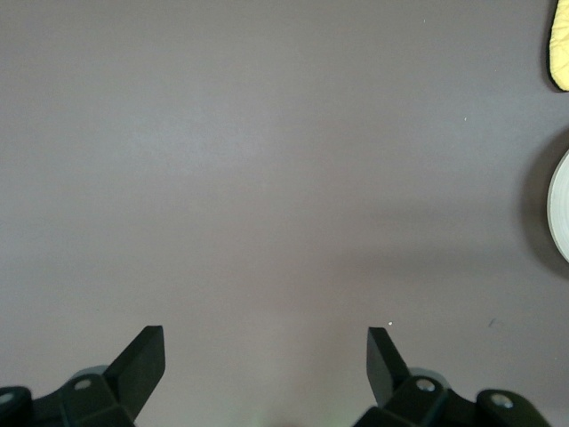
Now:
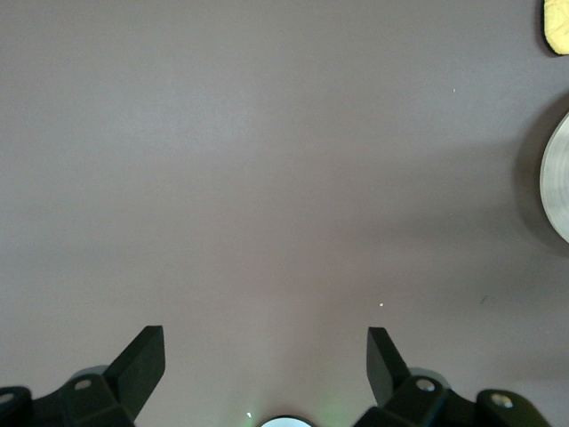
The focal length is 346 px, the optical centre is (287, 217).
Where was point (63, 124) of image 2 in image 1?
[92, 133]
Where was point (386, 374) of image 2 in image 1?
on the gripper
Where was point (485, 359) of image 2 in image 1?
[493, 385]
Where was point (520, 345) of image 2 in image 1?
[528, 371]
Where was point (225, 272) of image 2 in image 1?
[237, 284]
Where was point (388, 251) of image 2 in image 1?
[399, 270]
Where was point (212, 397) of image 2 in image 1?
[215, 412]
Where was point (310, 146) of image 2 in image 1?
[327, 165]
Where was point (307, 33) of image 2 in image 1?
[328, 60]
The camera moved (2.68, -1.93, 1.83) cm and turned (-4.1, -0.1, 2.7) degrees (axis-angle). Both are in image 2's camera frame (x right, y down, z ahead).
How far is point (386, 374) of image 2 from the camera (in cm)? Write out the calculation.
Same point in image 1: it moves with the camera, so can't triangulate
Depth by eye ≈ 11.8 cm
